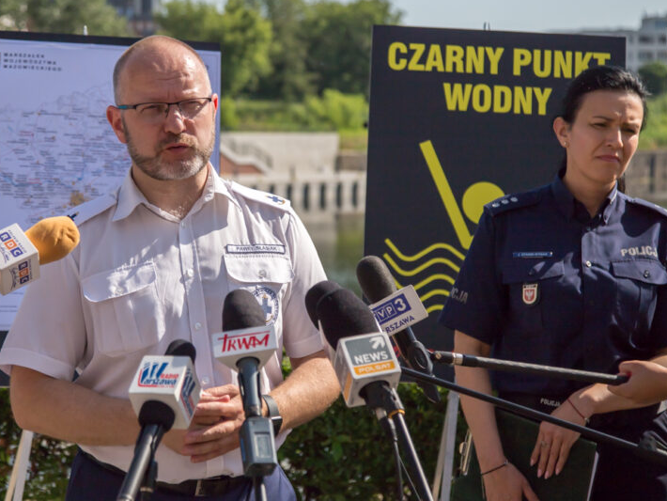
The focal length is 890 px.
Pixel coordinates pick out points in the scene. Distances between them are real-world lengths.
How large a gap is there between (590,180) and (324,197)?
1983 inches

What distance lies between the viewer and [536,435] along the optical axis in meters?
2.47

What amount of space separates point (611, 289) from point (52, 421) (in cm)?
150

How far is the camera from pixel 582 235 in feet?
8.38

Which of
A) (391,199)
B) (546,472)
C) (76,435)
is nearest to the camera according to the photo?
(76,435)

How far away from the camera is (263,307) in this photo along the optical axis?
7.22 feet

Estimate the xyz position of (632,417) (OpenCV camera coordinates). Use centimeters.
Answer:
(83, 47, 248)

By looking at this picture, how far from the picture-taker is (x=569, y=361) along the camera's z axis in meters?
2.47

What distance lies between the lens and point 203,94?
2174 millimetres

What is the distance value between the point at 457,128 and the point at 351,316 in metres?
2.46

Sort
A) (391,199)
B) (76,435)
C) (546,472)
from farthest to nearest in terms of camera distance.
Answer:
(391,199) > (546,472) > (76,435)

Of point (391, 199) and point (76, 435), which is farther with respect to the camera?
point (391, 199)

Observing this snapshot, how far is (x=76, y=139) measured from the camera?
3686mm

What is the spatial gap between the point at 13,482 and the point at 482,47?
263cm

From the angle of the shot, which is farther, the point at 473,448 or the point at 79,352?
the point at 473,448

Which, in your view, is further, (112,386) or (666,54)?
(666,54)

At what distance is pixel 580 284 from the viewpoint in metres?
2.49

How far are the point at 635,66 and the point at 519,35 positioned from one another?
768mm

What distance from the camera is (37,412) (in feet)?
6.65

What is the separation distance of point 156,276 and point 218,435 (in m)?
0.45

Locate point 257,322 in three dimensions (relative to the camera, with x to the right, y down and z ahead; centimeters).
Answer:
(-13, 12, 153)

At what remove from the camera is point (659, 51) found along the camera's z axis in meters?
4.23

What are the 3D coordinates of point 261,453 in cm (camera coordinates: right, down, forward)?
(-11, 30, 131)
